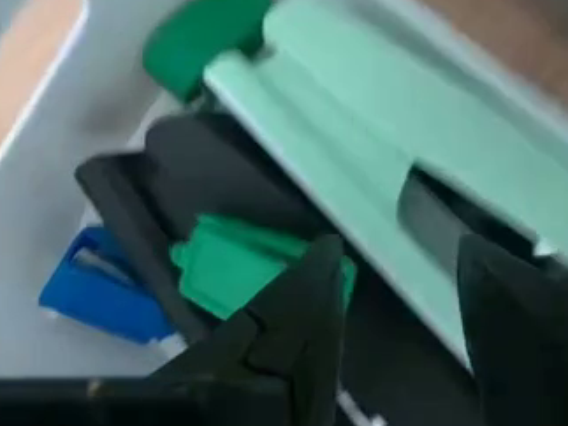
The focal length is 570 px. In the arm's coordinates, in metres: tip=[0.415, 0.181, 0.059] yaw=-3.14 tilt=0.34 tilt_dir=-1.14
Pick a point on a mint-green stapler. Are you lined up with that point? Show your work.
Mint-green stapler: pixel (445, 168)
Where the gripper would land: (401, 237)
Gap right in the picture ~ 0.010 m
Gap up in the picture ~ 0.016 m
Picture right, in the arm's axes = (cos(yaw), sin(yaw)) = (cos(-3.14), sin(-3.14)) = (-1.000, -0.002)
Picture up, in the arm's axes = (-sin(yaw), cos(yaw)) = (0.002, -1.000)
Move = gap right * picture right + gap up * picture up = 0.010 * (-1.000, -0.002) + 0.016 * (0.002, -1.000) = (-0.010, -0.016) m
New position = tip + move = (0.415, 0.181) + (-0.010, -0.016) = (0.405, 0.165) m
Distance to move = sqrt((-0.010)**2 + (-0.016)**2) = 0.019 m
Lined up (within 0.02 m)? 0.019 < 0.02, so yes
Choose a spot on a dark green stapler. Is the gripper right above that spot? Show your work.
Dark green stapler: pixel (217, 256)
Where the gripper would land: (401, 237)
Gap right in the picture ~ -0.042 m
Gap up in the picture ~ -0.005 m
Picture right, in the arm's axes = (cos(yaw), sin(yaw)) = (cos(-3.14), sin(-3.14)) = (-1.000, -0.002)
Picture up, in the arm's axes = (-sin(yaw), cos(yaw)) = (0.002, -1.000)
Move = gap right * picture right + gap up * picture up = -0.042 * (-1.000, -0.002) + (-0.005) * (0.002, -1.000) = (0.042, 0.005) m
New position = tip + move = (0.415, 0.181) + (0.042, 0.005) = (0.457, 0.186) m
Distance to move = sqrt(0.042**2 + 0.005**2) = 0.042 m
Lined up (within 0.02 m)? 0.042 >= 0.02, so no
